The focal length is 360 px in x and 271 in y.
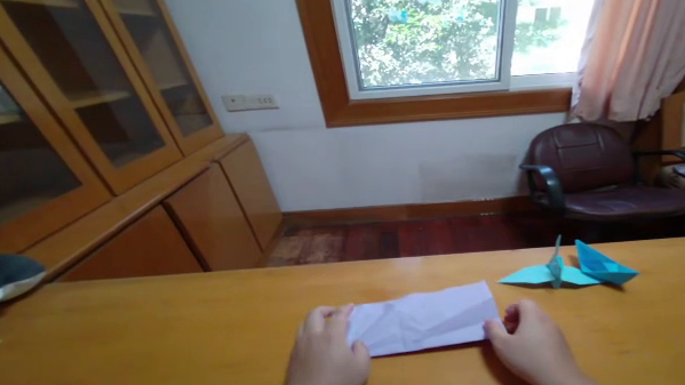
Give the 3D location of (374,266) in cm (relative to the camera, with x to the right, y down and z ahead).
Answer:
(5.8, 17.3, 61.8)

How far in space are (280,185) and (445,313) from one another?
166.9 centimetres

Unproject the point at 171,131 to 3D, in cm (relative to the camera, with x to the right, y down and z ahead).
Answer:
(-62.9, -30.5, 149.3)

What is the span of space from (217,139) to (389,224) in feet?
3.29

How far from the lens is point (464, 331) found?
41.6 cm

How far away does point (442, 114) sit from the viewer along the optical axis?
167.3 cm

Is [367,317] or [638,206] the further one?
[638,206]

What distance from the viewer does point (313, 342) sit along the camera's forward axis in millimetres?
392

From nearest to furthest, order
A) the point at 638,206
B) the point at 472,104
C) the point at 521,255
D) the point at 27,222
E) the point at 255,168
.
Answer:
the point at 521,255, the point at 27,222, the point at 638,206, the point at 472,104, the point at 255,168

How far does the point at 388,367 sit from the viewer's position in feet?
1.35

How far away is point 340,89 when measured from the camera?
165.4cm

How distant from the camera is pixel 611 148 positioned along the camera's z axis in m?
1.48

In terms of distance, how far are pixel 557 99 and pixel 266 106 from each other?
1349 mm

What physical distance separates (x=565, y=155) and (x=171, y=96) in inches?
67.29

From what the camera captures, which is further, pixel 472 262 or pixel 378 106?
pixel 378 106

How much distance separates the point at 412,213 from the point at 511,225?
0.55 metres

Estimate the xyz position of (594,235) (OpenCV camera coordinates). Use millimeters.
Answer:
(1097, 250, 1394)

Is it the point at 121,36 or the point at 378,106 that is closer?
the point at 121,36

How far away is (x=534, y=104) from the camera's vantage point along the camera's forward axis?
1575 millimetres

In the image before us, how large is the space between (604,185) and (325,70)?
152.9 centimetres

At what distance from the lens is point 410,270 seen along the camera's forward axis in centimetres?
58.5

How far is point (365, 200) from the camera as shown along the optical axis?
2007 mm

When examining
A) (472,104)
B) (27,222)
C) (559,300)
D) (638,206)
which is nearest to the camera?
(559,300)
